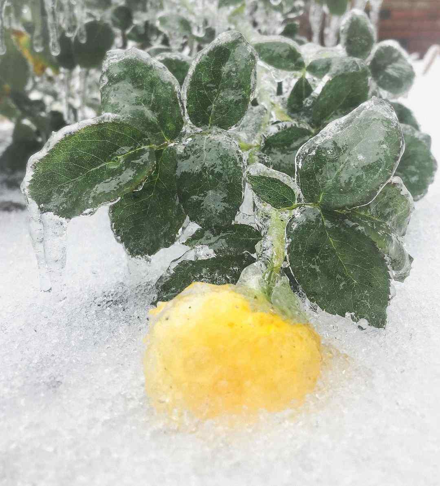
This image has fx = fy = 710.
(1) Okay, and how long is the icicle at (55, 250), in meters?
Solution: 0.036 m
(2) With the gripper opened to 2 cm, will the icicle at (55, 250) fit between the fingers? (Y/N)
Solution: Y
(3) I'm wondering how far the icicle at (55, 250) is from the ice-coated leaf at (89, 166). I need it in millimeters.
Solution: 44 mm
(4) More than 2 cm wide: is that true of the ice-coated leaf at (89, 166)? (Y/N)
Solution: Y
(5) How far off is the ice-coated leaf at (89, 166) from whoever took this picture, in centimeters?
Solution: 27.9 cm
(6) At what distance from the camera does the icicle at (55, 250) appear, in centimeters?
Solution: 30.1 cm
